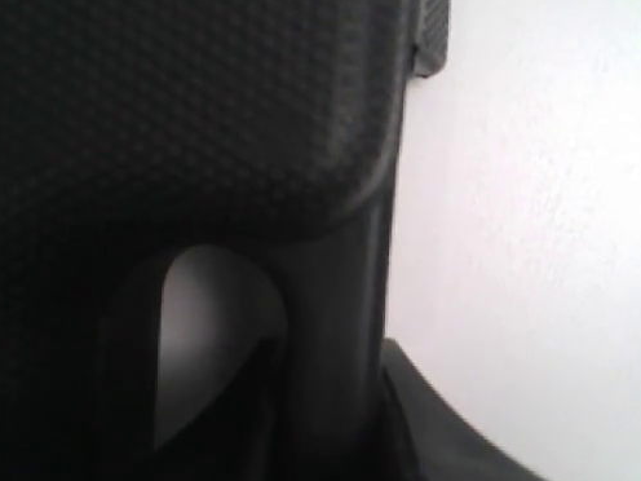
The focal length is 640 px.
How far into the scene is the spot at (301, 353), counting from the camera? approx. 8.7 centimetres
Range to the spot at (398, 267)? approx. 12.2 centimetres
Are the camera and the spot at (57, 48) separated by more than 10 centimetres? no
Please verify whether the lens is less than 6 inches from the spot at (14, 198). yes
